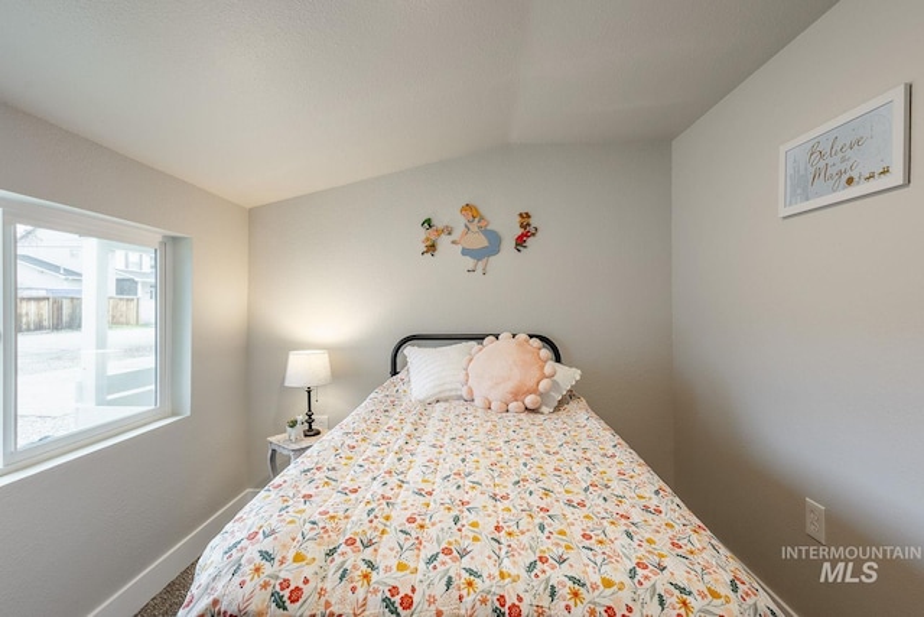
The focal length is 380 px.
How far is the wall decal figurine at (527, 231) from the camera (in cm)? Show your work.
Edges: (526, 211), (521, 252)
Real span ~ 27.1 cm
Span in pixels = sqrt((526 - 521)**2 + (252 - 211)**2) = 41 px
Depth = focal length * real span / span in pixels = 380 * 27.1 / 41 = 251.2 cm
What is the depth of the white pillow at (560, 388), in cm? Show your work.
Edges: (566, 365), (546, 414)
Real span ~ 27.1 cm
Span in pixels = sqrt((566 - 546)**2 + (414 - 365)**2) = 53 px
Depth = focal length * real span / span in pixels = 380 * 27.1 / 53 = 194.3 cm
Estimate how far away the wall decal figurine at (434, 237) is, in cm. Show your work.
Edges: (431, 217), (431, 256)
Real span ~ 26.2 cm
Span in pixels = 256 - 217 = 39 px
Depth = focal length * real span / span in pixels = 380 * 26.2 / 39 = 255.3 cm
